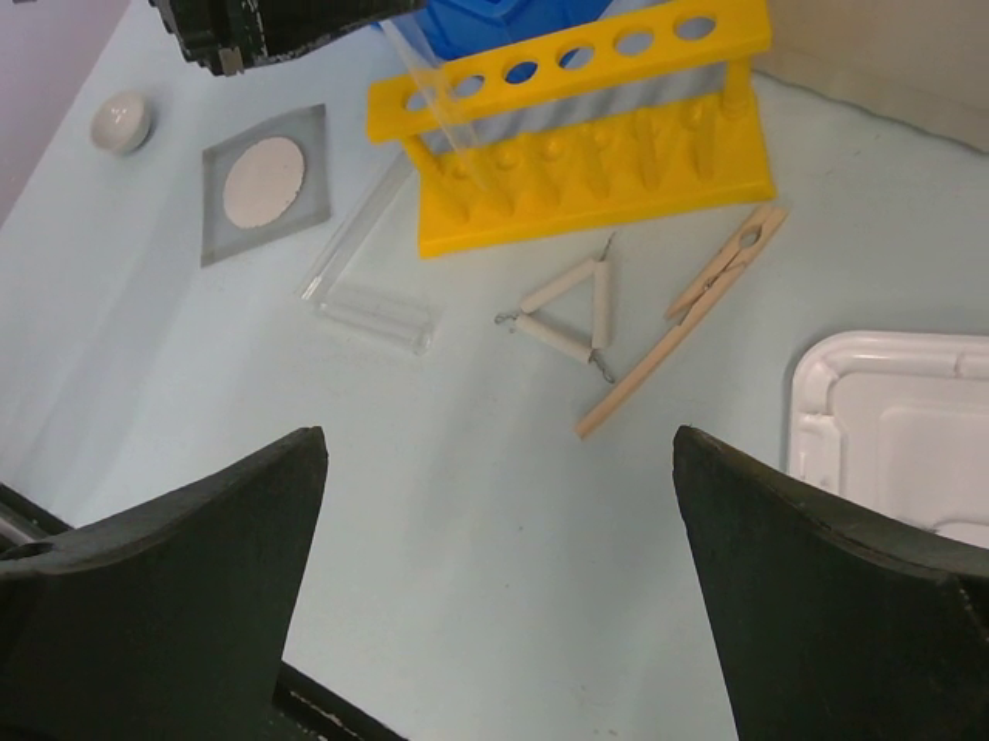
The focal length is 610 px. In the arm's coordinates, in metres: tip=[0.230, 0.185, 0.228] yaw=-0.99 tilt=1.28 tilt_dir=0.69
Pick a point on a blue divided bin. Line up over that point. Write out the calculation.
Blue divided bin: at (458, 27)
Where the gripper would land: (628, 533)
Offset right in the image ≈ -0.081 m
Offset up in the image ≈ 0.343 m
Image right, in the arm's axes = (cos(yaw), sin(yaw)) = (cos(-0.99), sin(-0.99)) = (0.549, -0.836)
Image up, in the arm's axes = (-sin(yaw), cos(yaw)) = (0.836, 0.549)
Move = offset right × image right + offset up × image up = -0.081 × (0.549, -0.836) + 0.343 × (0.836, 0.549) = (0.242, 0.256) m
Goal = tip + move = (0.230, 0.185) + (0.242, 0.256) = (0.472, 0.441) m
Distance to move = √(0.242² + 0.256²) = 0.352 m
Lined up before moving (within 0.02 m)? 0.352 ≥ 0.02, so no
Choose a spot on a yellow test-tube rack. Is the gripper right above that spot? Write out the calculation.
Yellow test-tube rack: at (654, 161)
Where the gripper would land: (628, 533)
Offset right in the image ≈ 0.039 m
Offset up in the image ≈ 0.217 m
Image right, in the arm's axes = (cos(yaw), sin(yaw)) = (cos(-0.99), sin(-0.99)) = (0.549, -0.836)
Image up, in the arm's axes = (-sin(yaw), cos(yaw)) = (0.836, 0.549)
Move = offset right × image right + offset up × image up = 0.039 × (0.549, -0.836) + 0.217 × (0.836, 0.549) = (0.203, 0.087) m
Goal = tip + move = (0.230, 0.185) + (0.203, 0.087) = (0.433, 0.272) m
Distance to move = √(0.203² + 0.087²) = 0.221 m
Lined up (within 0.02 m)? 0.221 ≥ 0.02, so no
